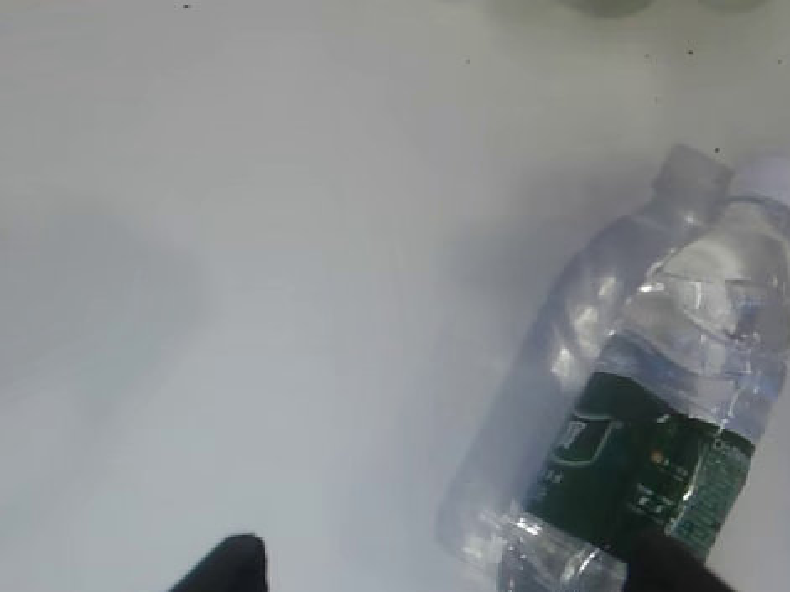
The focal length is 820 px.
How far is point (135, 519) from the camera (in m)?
0.301
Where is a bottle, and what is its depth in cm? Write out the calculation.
Location: (658, 436)
Endpoints: (599, 358), (758, 440)
Size in pixels = sqrt((758 - 599)**2 + (440 - 358)**2) = 179 px
Physical size ~ 5.7 cm
Depth = focal length * physical size / size in pixels = 820 * 5.7 / 179 = 26.1 cm
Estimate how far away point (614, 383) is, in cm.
27.0
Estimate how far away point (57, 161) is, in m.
0.308
